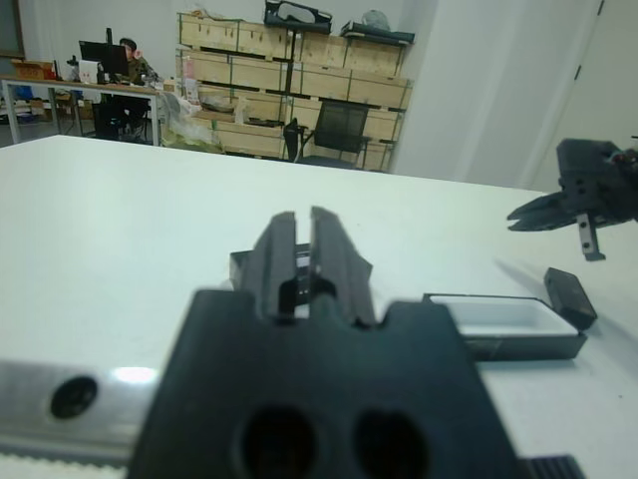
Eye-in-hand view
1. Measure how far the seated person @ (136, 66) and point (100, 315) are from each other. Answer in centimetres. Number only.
327.3
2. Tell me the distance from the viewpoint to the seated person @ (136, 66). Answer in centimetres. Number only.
265.3
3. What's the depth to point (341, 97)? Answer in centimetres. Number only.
252.6
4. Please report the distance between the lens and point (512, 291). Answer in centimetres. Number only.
29.0
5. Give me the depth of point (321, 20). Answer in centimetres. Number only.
233.1
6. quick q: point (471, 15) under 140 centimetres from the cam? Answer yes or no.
no
